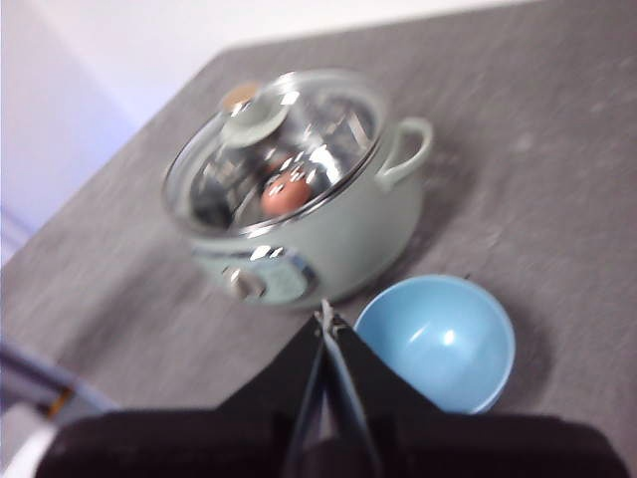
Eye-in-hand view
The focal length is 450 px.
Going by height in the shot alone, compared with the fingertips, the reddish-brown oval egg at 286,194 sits higher.
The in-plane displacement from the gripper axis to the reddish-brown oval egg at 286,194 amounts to 41 mm to the left and 55 mm down.
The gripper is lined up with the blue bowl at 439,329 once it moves 96 mm to the right and 138 mm down.
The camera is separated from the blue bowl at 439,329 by 381 mm.
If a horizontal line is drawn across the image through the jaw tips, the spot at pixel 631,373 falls below it.
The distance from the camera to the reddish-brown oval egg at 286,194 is 469 mm.
